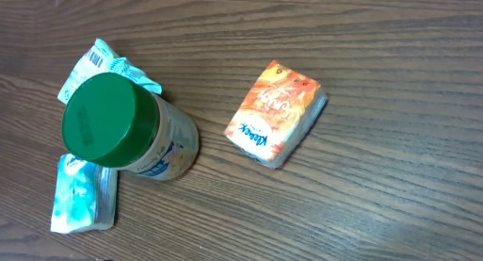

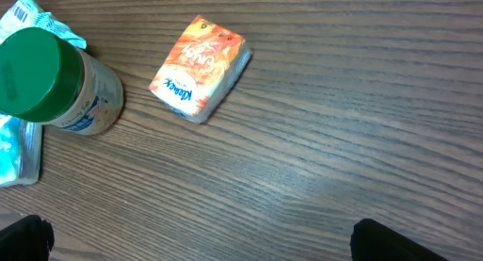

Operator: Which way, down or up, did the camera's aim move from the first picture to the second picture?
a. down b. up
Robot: a
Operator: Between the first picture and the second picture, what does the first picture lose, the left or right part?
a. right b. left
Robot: a
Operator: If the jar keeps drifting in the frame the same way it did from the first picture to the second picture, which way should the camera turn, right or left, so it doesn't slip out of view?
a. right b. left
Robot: b
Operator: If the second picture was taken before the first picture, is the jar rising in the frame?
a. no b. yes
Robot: a
